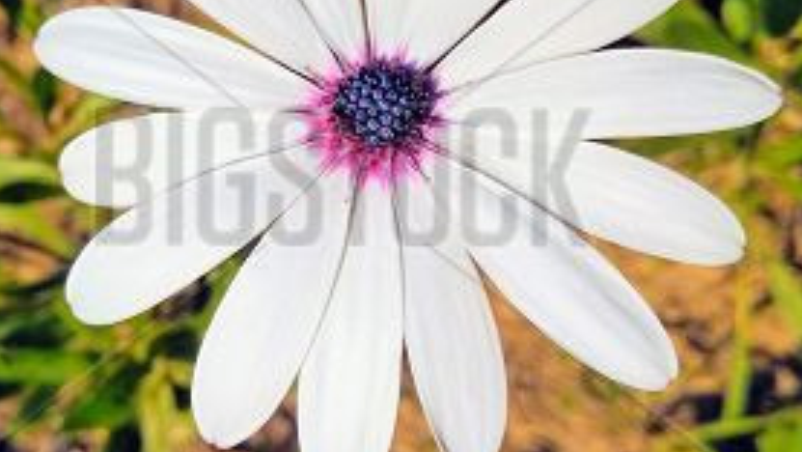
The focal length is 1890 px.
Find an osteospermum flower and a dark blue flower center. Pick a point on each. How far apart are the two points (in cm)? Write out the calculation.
Osteospermum flower: at (392, 131), depth ≈ 16.8 cm
Dark blue flower center: at (383, 102), depth ≈ 16.8 cm
Offset across the image ≈ 0.3 cm
Depth offset = 16.8 - 16.8 = 0.0 cm
Total distance = sqrt(offset across the image^2 + depth offset^2) = sqrt(0.3^2 + 0.0^2) = 0.3 cm
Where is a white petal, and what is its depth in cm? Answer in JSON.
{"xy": [623, 94], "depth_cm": 15.4}
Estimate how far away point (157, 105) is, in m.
0.16
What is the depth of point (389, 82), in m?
0.17
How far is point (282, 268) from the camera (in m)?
0.16
